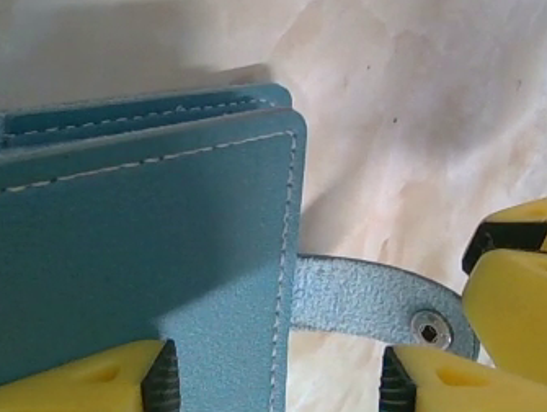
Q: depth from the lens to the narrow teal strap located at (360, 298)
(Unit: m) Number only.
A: 0.148
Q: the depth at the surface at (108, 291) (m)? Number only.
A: 0.086
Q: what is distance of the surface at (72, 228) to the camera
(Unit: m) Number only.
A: 0.078
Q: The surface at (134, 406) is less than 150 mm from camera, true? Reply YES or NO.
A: YES
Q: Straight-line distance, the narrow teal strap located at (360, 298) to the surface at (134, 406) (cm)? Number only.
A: 8.1
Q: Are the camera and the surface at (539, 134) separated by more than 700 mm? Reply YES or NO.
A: NO
